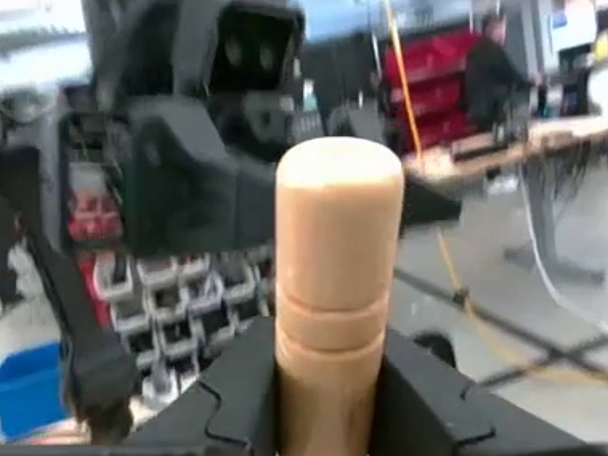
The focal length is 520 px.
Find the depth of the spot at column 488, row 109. 3607 millimetres
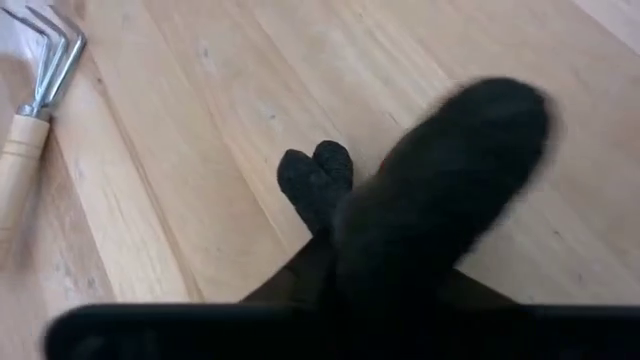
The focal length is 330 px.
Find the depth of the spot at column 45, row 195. 190 millimetres
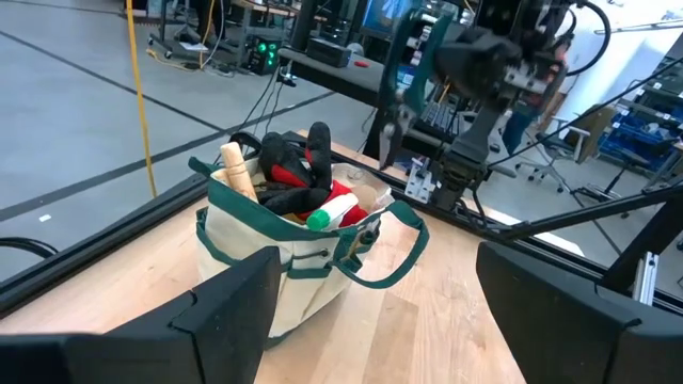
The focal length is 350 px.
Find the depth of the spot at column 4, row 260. 1212 millimetres
